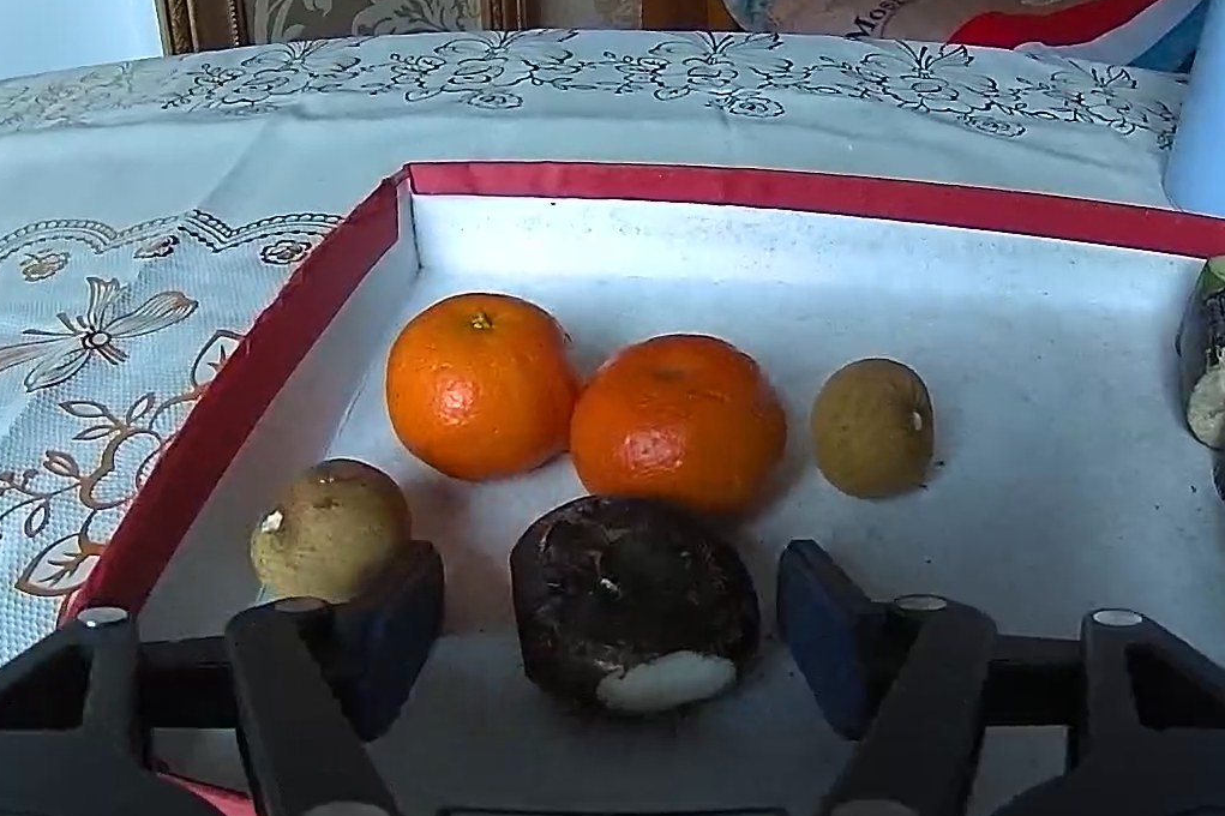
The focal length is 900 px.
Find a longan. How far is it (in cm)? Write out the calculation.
Position in the image: (872, 426)
Endpoints: (868, 358), (876, 499)
Size in the image = sqrt((876 - 868)^2 + (499 - 358)^2) = 141 px
Actual size ≈ 3.1 cm
Distance = focal length * actual size / size in the image = 900 * 3.1 / 141 = 19.8 cm
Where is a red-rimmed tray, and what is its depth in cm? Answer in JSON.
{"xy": [863, 201], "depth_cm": 25.4}
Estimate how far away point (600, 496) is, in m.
0.161
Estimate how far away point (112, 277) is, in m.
0.279
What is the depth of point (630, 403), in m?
0.174
